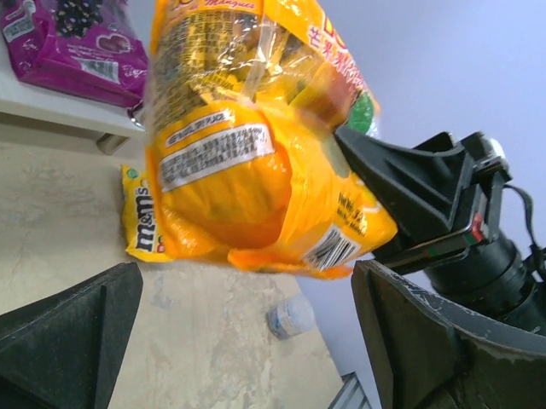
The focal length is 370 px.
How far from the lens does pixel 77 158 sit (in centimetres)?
41.6

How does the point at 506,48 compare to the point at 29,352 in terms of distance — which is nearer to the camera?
the point at 29,352

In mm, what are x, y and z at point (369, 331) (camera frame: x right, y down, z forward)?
(37, 49, 139)

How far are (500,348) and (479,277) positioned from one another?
7.28 inches

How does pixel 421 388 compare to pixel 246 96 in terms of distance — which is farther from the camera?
pixel 246 96

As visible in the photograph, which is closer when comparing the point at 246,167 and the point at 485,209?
the point at 246,167

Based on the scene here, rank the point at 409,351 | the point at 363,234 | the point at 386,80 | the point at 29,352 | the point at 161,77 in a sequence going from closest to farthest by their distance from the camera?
the point at 29,352
the point at 409,351
the point at 161,77
the point at 363,234
the point at 386,80

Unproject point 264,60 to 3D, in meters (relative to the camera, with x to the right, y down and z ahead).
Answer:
(-0.004, -0.062, 0.158)

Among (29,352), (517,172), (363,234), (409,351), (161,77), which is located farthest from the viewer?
(517,172)

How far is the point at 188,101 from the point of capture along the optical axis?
0.13 metres

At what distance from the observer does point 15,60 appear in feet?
1.03

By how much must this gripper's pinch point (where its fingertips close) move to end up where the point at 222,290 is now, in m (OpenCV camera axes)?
(-0.062, 0.095, 0.370)

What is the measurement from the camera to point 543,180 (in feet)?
1.87

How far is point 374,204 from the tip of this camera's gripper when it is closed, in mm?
84

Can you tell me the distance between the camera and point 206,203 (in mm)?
128

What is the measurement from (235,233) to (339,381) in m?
0.64

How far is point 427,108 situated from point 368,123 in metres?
0.49

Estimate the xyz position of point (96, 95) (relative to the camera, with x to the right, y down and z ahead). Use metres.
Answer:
(-0.182, -0.113, 0.374)

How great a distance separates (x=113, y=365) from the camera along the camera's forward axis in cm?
12.2

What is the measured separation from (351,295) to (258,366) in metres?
0.28

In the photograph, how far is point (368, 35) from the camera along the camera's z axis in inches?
27.38

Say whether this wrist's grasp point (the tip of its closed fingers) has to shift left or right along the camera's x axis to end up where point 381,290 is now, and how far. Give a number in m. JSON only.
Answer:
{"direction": "right", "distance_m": 0.047}

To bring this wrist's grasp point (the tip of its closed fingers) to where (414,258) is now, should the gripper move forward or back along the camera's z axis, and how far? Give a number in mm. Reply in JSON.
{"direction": "forward", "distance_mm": 65}

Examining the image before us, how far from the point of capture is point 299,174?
129 mm

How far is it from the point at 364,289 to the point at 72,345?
0.10 meters

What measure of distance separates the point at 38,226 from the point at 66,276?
54 mm

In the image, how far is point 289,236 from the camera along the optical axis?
129 millimetres
